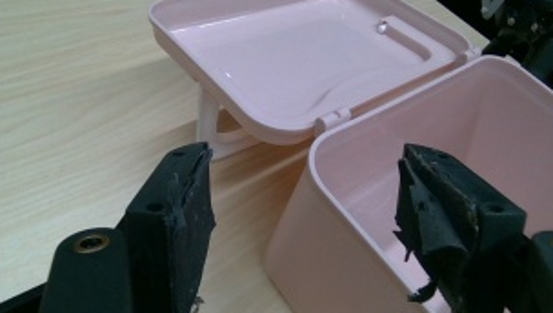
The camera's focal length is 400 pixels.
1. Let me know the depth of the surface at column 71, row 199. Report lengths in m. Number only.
0.284
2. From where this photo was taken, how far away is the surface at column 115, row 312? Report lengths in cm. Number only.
5.4
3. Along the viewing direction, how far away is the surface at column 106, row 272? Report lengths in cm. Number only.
6.1
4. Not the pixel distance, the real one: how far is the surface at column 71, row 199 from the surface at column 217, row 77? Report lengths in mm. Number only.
145
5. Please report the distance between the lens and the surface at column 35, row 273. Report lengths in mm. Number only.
249
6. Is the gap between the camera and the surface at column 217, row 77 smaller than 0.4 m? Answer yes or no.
yes
